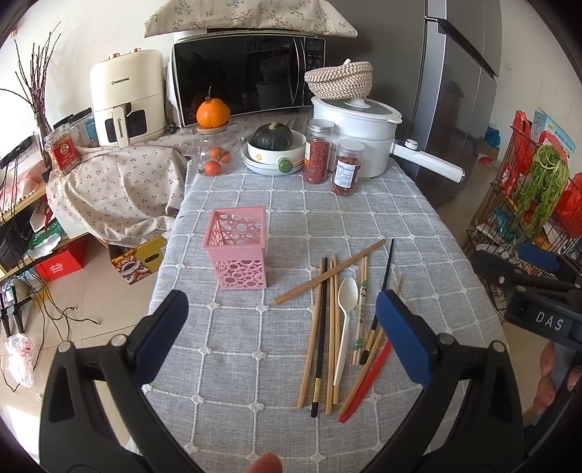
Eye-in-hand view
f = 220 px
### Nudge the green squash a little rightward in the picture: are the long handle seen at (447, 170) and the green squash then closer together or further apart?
Closer together

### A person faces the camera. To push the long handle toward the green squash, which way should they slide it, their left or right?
Right

